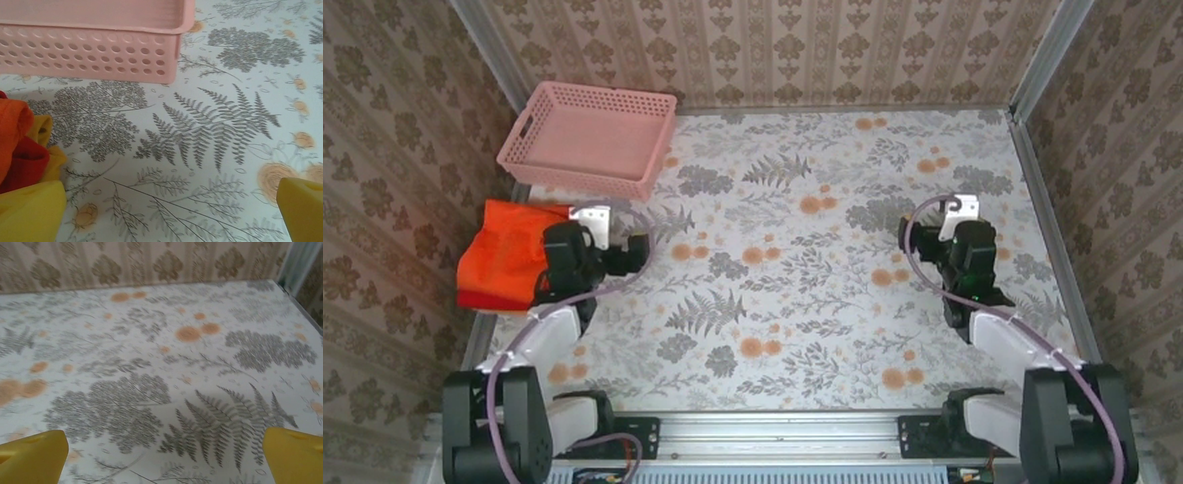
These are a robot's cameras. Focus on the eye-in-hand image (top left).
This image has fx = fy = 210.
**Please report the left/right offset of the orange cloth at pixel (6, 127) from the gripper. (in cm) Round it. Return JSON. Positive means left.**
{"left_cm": 9}

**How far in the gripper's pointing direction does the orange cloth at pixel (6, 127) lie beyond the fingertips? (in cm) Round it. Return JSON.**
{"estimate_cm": 4}

